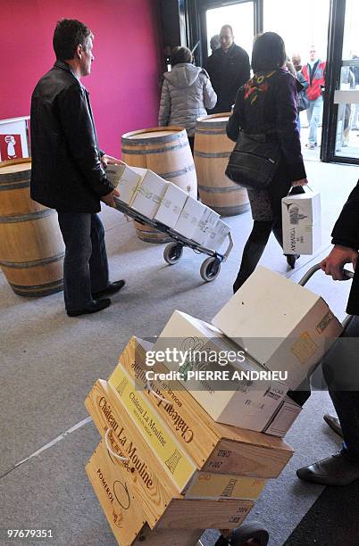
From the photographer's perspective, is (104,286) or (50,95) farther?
(104,286)

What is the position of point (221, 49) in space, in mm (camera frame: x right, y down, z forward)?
(529, -2788, 5504)

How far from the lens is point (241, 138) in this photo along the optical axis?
8.59ft

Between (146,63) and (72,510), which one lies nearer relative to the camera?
(72,510)

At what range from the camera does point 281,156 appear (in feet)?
8.29

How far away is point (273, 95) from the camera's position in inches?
94.1

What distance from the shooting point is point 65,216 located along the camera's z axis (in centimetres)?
269

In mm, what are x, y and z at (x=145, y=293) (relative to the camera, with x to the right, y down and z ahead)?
(-251, 153, 3223)

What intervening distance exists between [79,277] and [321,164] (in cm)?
431

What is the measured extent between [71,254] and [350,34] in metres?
4.73

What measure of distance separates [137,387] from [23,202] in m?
2.09

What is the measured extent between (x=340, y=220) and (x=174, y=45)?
6167mm

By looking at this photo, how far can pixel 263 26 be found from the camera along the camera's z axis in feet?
20.6

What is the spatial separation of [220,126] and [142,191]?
160 centimetres

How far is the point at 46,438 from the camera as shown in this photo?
6.57ft

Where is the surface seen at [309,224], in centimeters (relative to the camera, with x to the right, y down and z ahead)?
(67, -25, 227)

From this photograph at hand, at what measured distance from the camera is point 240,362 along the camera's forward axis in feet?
3.85

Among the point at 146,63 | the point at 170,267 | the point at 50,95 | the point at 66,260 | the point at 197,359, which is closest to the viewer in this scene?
the point at 197,359

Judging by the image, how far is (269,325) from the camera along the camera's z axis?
124 centimetres

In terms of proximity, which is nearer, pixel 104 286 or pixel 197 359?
pixel 197 359

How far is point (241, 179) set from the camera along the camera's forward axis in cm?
260

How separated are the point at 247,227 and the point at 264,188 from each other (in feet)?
5.55

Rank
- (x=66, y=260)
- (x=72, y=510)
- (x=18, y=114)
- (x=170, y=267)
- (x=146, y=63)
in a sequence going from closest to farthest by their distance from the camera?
(x=72, y=510) → (x=66, y=260) → (x=170, y=267) → (x=18, y=114) → (x=146, y=63)
